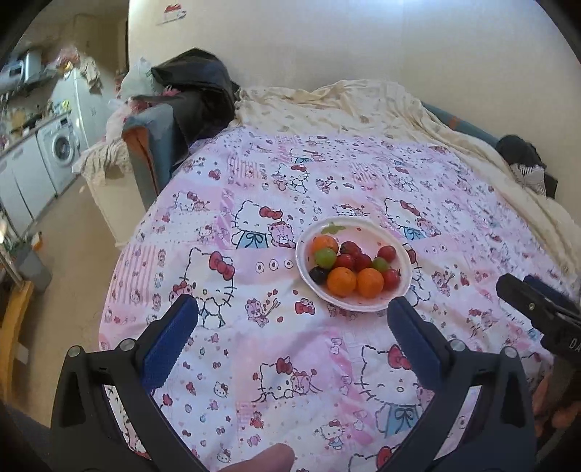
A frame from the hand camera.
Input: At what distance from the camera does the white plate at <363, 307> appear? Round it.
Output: 28 centimeters.
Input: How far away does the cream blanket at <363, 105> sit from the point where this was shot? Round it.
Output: 119 centimeters.
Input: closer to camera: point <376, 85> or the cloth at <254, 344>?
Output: The cloth at <254, 344>.
